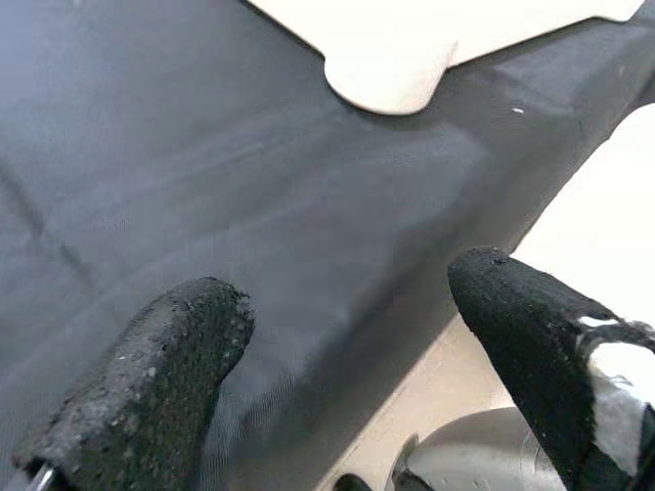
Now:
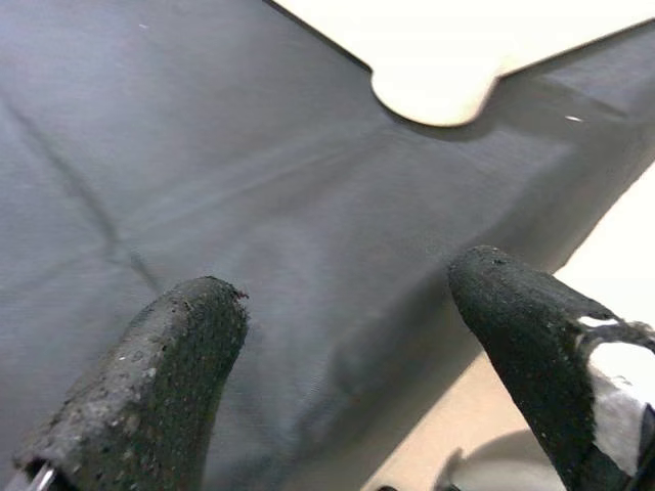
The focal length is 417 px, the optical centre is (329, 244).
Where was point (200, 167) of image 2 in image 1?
[141, 153]
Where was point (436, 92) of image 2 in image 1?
[386, 80]
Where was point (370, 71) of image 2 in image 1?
[322, 57]
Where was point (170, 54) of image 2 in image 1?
[108, 34]
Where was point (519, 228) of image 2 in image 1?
[468, 215]
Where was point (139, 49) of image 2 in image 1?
[72, 27]
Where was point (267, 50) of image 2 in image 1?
[214, 34]
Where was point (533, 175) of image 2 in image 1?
[481, 163]
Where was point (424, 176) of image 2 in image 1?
[375, 164]
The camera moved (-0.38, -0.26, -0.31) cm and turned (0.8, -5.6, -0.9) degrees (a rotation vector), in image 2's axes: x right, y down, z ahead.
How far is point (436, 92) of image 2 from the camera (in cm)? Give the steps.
In image 1: (386, 80)
Lens distortion: small
With the camera's turn undone = (386, 80) rotated by (-0.8, 5.6, 0.9) degrees = (430, 85)
Disparity in y = 85 - 92 = -7 px, too small to triangulate
Depth ≈ 20.8 cm
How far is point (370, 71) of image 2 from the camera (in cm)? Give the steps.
In image 1: (322, 57)
Lens distortion: small
With the camera's turn undone = (322, 57) rotated by (-0.8, 5.6, 0.9) degrees = (366, 64)
Disparity in y = 64 - 71 = -7 px, too small to triangulate
Depth ≈ 24.5 cm
